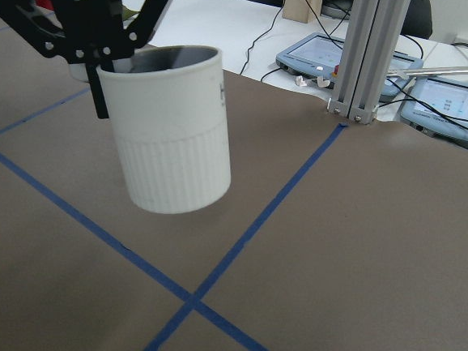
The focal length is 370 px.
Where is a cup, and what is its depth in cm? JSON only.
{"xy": [191, 142], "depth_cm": 26.5}
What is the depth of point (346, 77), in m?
0.538
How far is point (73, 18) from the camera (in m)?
0.241
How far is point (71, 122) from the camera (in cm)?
57.3
